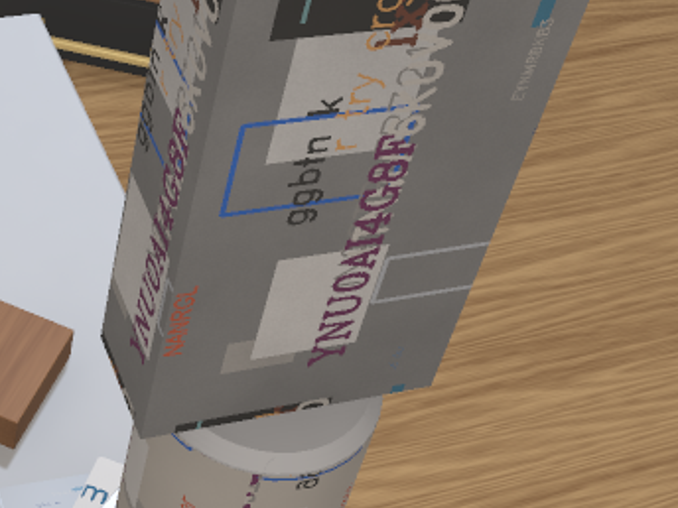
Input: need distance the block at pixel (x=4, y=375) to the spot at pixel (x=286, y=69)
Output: 389mm
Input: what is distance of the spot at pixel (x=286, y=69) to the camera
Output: 368mm
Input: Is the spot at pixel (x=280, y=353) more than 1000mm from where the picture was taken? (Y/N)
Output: N
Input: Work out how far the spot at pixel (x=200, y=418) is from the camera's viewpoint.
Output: 453mm
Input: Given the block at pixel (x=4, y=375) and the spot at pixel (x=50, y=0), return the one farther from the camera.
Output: The spot at pixel (x=50, y=0)
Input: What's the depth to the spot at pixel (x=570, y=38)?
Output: 396mm
